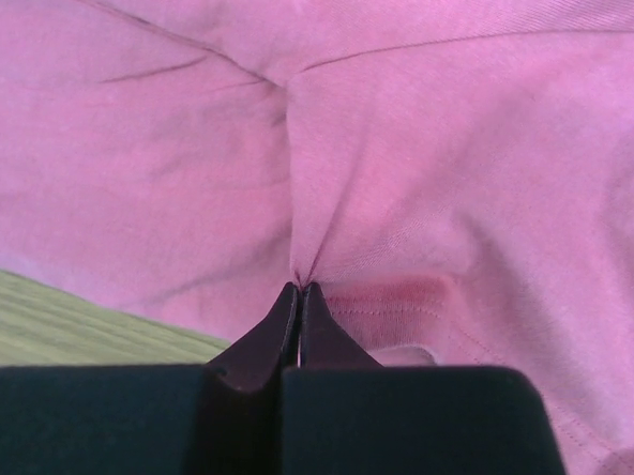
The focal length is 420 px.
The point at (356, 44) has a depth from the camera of 13cm.
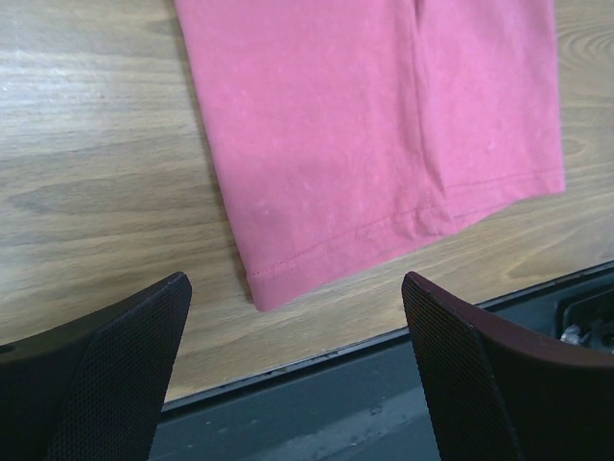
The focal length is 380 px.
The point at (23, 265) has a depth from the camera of 16cm.
